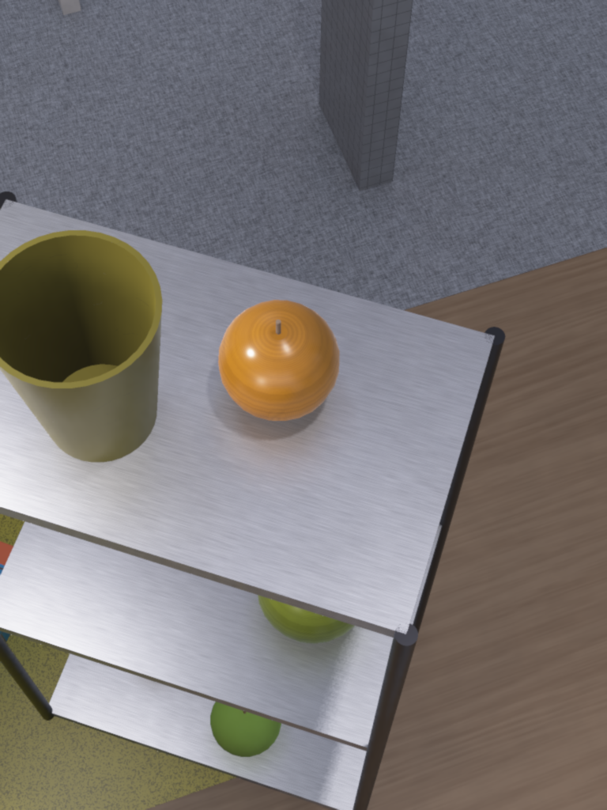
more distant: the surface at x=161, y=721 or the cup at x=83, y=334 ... surface at x=161, y=721
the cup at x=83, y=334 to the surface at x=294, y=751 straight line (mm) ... 578
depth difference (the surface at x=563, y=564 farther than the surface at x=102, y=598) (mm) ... 305
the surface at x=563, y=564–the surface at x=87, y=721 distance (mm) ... 461
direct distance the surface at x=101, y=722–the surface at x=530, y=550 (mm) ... 427
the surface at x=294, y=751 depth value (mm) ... 1110
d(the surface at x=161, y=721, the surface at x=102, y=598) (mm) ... 266
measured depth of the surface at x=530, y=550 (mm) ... 1208
